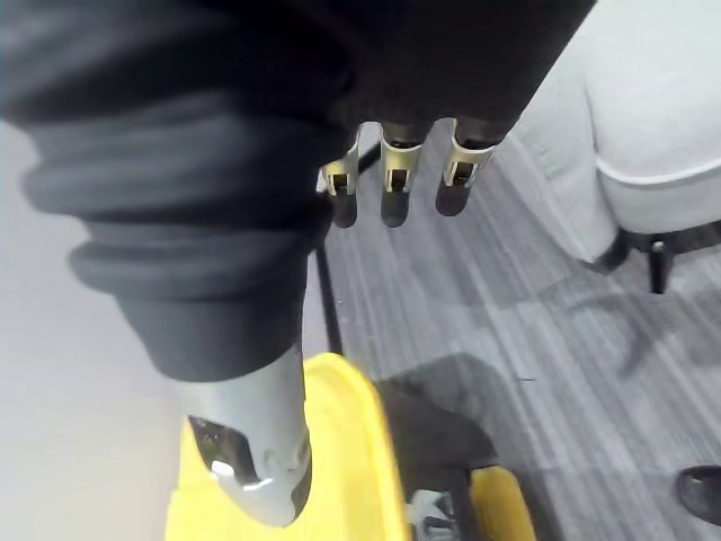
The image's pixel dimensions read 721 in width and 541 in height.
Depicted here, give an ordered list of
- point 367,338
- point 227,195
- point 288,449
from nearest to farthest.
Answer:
point 227,195 → point 288,449 → point 367,338

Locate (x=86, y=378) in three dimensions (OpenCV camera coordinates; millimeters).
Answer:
(-349, 129, 451)

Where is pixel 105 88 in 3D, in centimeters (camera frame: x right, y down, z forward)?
(-2.6, -2.0, 3.6)

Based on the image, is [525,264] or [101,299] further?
[525,264]

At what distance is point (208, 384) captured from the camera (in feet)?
0.165

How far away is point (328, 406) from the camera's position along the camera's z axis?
12.41 inches

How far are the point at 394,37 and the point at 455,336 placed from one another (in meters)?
0.719

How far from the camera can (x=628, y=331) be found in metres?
0.533

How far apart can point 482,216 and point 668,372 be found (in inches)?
16.93

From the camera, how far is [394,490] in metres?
0.264

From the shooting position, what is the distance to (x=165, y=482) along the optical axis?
45.3cm

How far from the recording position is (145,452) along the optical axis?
1.499 feet

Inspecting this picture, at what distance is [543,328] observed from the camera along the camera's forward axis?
0.613 m

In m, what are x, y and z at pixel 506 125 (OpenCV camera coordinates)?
(0.037, -0.036, 0.079)

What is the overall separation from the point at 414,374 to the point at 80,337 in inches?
23.65

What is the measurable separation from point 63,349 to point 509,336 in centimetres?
71.0

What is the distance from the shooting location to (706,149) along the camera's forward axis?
268 mm

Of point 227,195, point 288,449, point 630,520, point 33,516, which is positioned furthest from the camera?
point 630,520

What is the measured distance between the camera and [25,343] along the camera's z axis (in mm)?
422

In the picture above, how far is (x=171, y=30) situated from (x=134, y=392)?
22.29 inches

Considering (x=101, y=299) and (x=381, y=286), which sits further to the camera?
(x=381, y=286)

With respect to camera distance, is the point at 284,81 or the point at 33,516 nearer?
the point at 284,81

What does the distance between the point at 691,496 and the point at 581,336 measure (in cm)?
24.4
